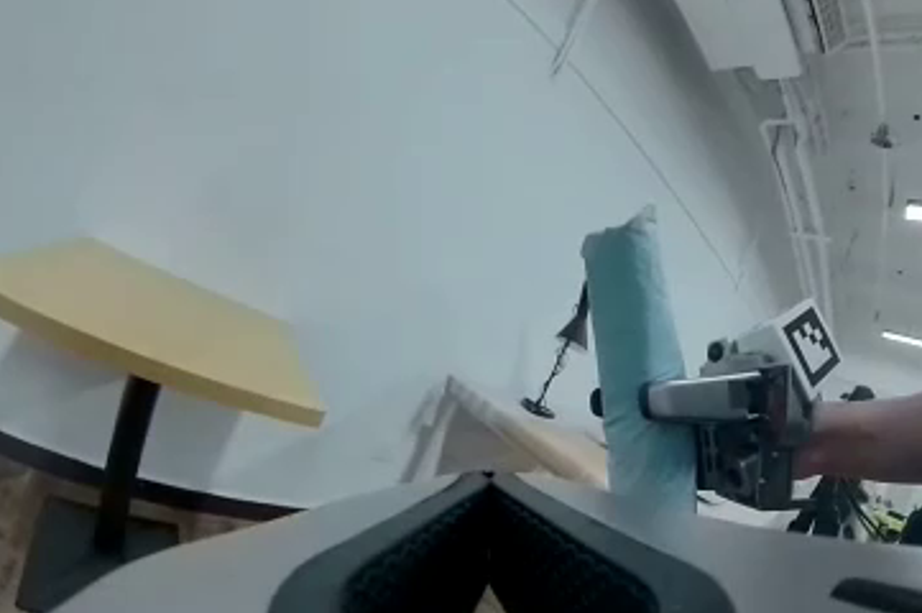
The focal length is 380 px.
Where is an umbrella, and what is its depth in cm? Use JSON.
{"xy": [637, 366], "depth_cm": 25.9}
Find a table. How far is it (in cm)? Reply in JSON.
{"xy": [139, 330], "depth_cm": 49.8}
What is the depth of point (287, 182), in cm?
103.5
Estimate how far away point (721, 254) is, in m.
2.71
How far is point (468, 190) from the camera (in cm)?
137.5
